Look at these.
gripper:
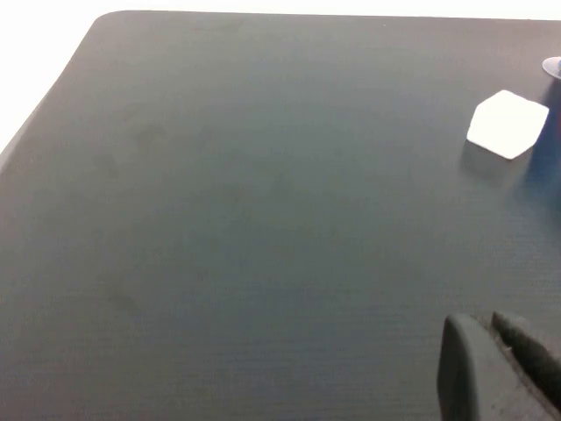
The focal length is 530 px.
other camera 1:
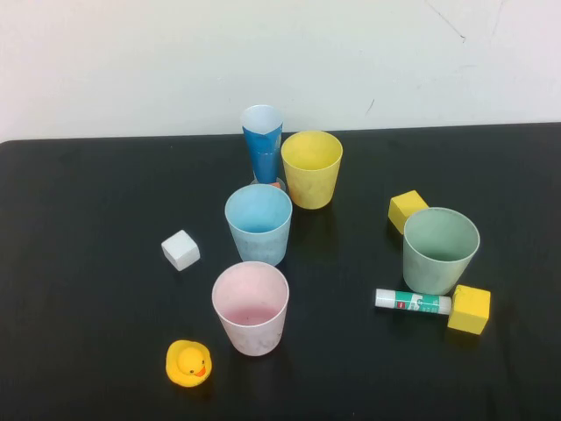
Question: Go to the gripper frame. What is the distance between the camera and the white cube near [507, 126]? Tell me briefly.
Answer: The depth is 0.359 meters.

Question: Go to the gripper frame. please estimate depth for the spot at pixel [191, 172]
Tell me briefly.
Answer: Roughly 0.340 meters from the viewpoint.

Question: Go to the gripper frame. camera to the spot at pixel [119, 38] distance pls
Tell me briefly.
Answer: It's about 0.511 meters away.

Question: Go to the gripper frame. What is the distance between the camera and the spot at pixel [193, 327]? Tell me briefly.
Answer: About 0.243 meters from the camera.

